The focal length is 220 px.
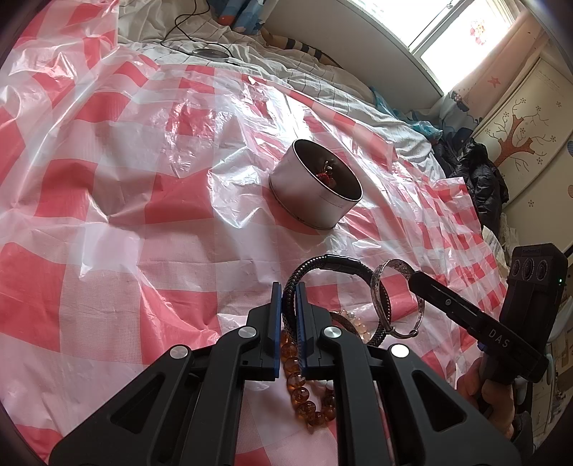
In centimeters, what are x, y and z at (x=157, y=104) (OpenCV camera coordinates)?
(-14.7, -14.9, 19.3)

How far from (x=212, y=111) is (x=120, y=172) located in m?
0.143

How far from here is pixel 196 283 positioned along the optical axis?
0.452ft

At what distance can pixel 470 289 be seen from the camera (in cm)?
36.0

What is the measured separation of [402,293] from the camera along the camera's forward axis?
0.763 ft

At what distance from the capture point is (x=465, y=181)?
2.302 feet

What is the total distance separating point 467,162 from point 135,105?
3.880 feet

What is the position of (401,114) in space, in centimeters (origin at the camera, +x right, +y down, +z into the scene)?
(72.0, -72.5, 107.2)

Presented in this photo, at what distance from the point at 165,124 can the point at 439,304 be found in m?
0.303

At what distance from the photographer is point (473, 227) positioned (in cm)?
59.5

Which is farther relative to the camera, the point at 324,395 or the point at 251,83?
the point at 251,83

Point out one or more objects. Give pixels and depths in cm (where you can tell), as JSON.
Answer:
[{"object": "red-and-white checked plastic sheet", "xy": [118, 222], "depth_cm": 13.7}, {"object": "silver bangle", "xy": [398, 305]}, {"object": "round metal tin", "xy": [315, 186], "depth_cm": 19.8}, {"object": "black braided bracelet", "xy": [344, 267]}]

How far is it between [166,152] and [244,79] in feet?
0.949

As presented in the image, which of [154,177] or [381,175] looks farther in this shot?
[381,175]

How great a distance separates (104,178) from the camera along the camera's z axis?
13.1 cm

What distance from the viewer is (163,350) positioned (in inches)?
3.62

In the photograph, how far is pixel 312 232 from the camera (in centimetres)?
22.4
